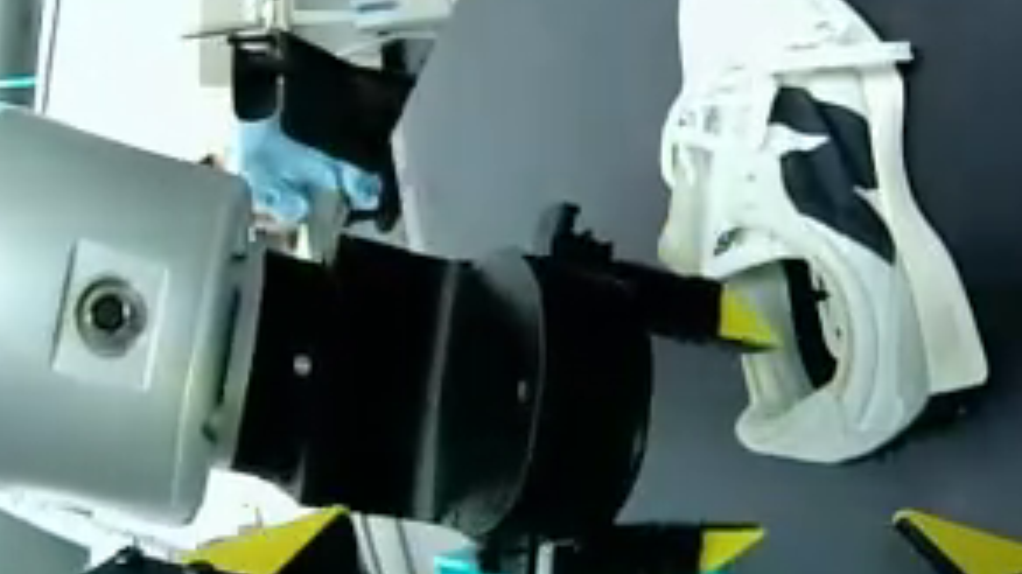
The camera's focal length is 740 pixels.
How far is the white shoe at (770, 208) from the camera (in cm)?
37.6
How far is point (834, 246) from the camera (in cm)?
31.5
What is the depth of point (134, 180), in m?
0.142
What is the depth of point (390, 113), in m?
2.383
